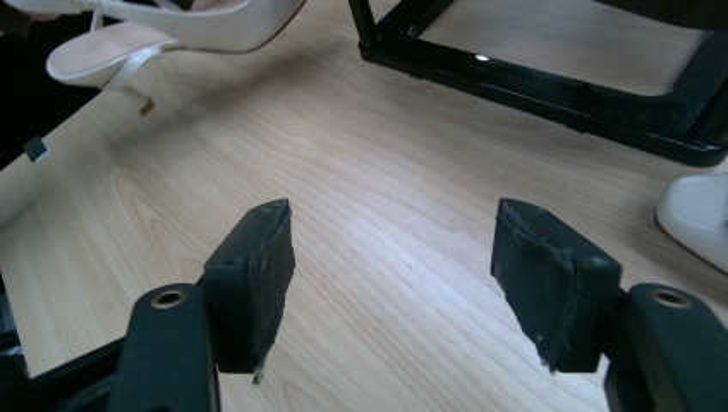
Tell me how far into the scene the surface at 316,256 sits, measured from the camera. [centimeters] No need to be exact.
It's 24 cm away.
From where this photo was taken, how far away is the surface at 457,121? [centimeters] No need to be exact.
That's 27 cm.
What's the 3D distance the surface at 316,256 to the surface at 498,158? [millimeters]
About 134 mm, straight-line.
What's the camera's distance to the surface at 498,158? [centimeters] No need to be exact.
24 cm from the camera.
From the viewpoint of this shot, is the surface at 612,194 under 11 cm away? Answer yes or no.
no
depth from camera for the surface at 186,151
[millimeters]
The camera is 344 mm from the surface at 186,151.
